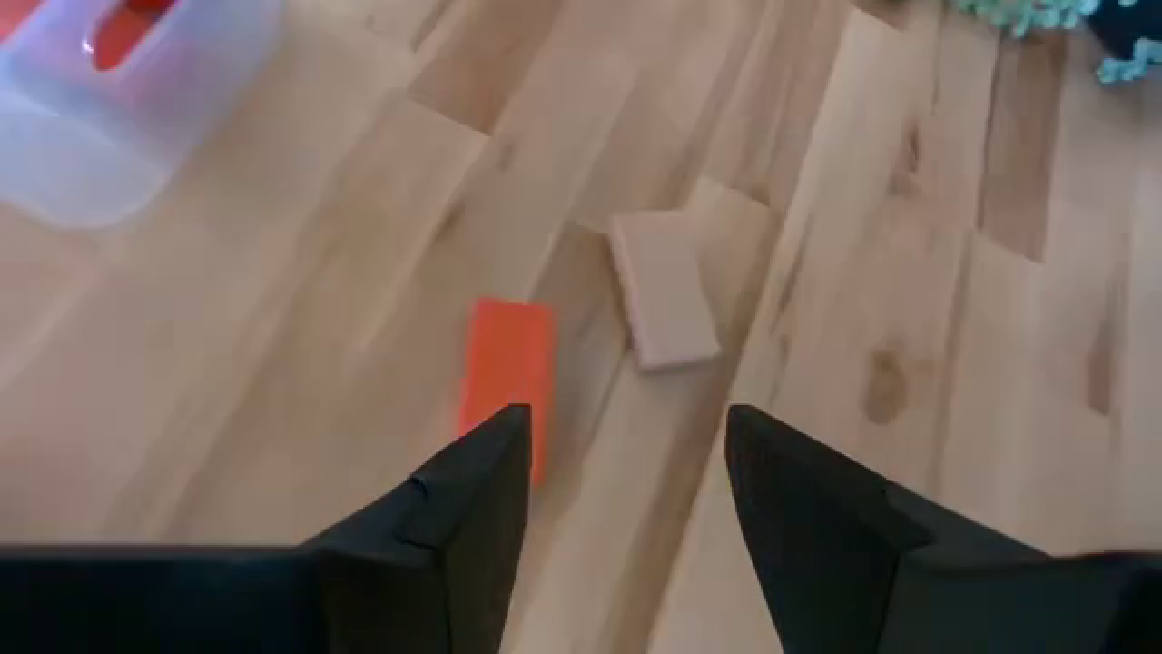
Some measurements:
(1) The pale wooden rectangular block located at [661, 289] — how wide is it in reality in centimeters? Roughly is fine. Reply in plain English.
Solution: Around 3 cm, I'd say.
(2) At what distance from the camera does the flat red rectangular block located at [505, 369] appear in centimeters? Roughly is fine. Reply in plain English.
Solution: Around 20 cm.
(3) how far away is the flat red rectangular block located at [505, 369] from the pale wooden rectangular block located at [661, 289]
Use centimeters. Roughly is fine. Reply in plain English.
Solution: The distance is about 7 cm.
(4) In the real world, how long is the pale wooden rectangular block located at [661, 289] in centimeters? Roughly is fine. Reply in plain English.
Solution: It's about 6 cm long.
